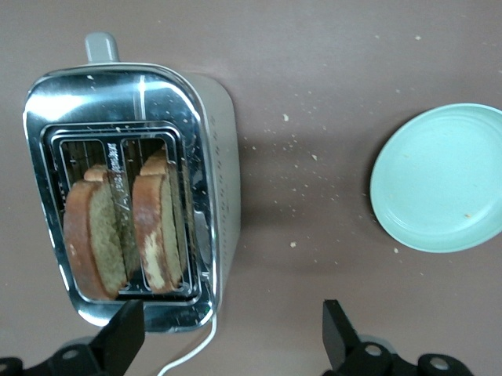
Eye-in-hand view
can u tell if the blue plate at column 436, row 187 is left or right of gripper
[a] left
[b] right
[b] right
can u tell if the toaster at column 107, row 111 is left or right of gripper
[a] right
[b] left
[b] left
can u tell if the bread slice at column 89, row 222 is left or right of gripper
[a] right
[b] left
[b] left
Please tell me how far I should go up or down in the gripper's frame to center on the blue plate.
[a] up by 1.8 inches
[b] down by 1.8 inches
[a] up by 1.8 inches
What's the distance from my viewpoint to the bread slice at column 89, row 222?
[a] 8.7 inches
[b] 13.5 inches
[a] 8.7 inches
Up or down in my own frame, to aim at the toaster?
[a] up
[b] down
[a] up
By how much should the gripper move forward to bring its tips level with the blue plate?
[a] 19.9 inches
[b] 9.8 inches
[b] 9.8 inches
